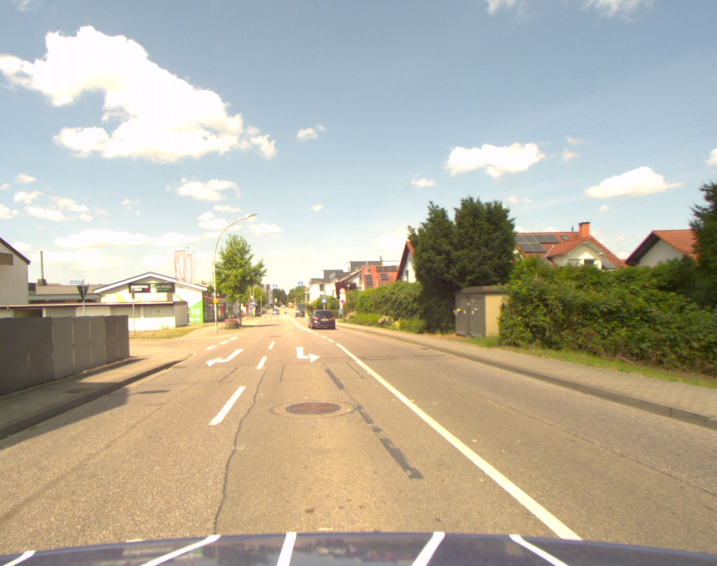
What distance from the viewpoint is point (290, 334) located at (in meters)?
27.3

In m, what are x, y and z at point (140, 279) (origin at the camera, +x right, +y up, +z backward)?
(-25.99, 0.54, -48.50)

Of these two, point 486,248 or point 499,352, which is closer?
point 499,352

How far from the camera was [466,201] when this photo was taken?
21024 millimetres

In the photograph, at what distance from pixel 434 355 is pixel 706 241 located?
32.9ft

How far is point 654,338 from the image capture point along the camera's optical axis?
1499cm

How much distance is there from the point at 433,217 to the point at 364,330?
36.3 feet

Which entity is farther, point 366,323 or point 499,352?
point 366,323

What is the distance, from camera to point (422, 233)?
74.5ft

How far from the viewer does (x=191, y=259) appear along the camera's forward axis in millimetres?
40772

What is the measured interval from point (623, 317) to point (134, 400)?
14.3m

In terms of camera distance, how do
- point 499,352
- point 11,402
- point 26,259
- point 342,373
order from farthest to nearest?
point 26,259
point 499,352
point 342,373
point 11,402

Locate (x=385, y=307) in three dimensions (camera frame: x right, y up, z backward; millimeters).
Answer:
(1787, -1925, -33503)

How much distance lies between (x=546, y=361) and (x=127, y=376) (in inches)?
434

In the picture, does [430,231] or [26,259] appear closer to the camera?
[430,231]

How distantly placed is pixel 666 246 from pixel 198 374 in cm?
4538

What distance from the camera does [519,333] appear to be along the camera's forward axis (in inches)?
586

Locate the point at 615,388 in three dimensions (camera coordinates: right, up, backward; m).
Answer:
(4.60, -1.97, -8.74)

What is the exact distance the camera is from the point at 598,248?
128ft

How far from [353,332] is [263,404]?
22.1 metres

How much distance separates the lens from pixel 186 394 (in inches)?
337

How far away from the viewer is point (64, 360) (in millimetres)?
9137

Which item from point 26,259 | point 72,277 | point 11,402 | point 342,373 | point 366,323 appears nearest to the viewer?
point 11,402
